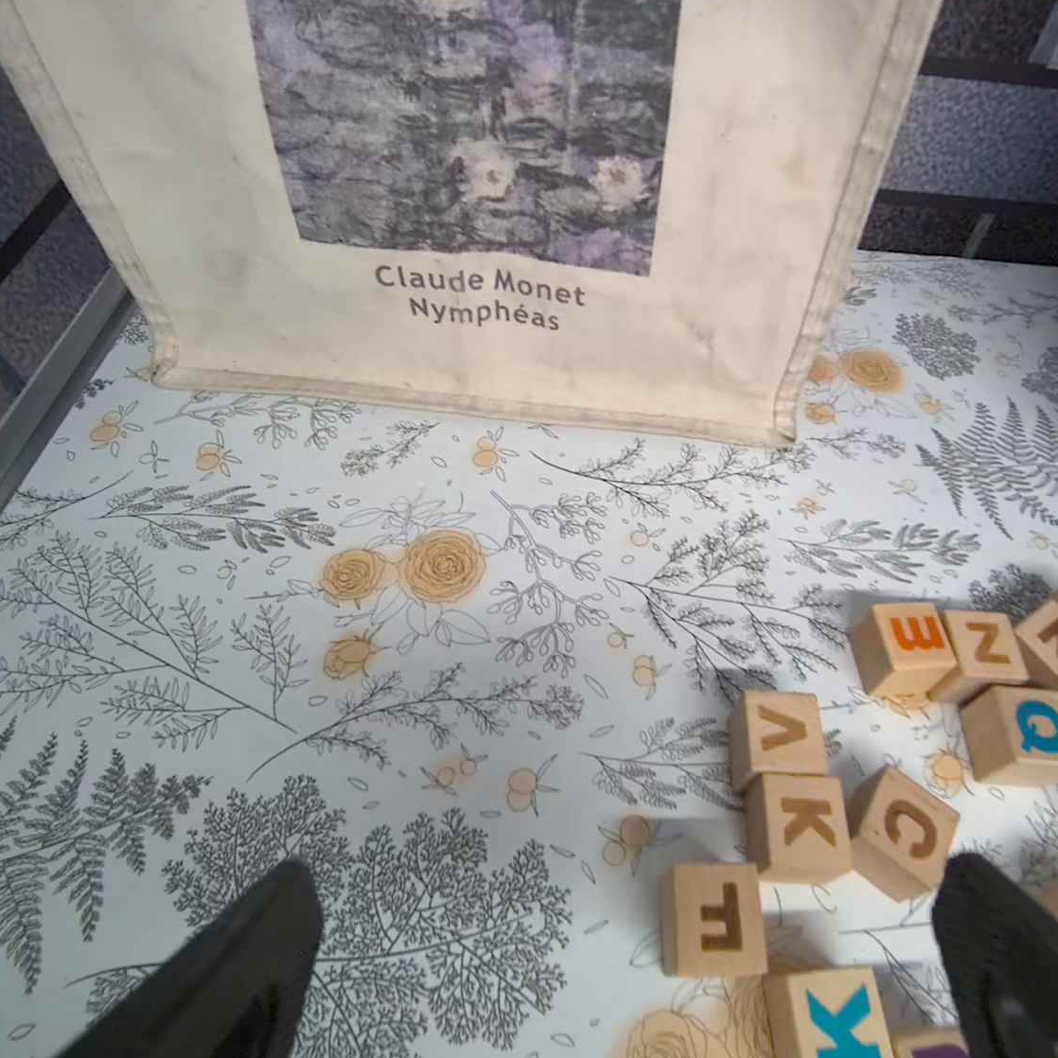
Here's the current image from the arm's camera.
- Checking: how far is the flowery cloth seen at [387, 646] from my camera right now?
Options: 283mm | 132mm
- 283mm
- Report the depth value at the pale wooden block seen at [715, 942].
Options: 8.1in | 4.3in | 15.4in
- 8.1in
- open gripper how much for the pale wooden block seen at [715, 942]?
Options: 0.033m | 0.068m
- 0.033m
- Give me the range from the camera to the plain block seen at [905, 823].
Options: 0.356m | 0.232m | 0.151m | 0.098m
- 0.232m
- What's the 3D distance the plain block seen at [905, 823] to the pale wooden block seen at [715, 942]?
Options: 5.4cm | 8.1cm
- 8.1cm
